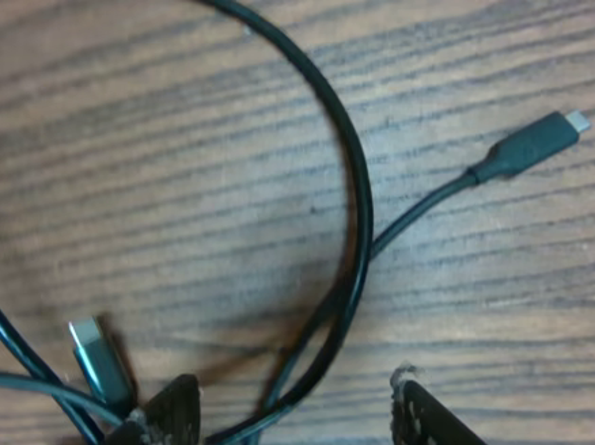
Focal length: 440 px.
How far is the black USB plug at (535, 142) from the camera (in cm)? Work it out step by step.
Real span ≈ 4.1 cm
Endpoints: (474, 176), (584, 116)
Apparent span = √((584 - 474)² + (176 - 116)²) = 125 px
Depth = focal length × real span / apparent span = 440 × 4.1 / 125 = 14.4 cm
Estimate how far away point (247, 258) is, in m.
0.146
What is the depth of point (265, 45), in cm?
15.0
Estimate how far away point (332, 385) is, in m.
0.143
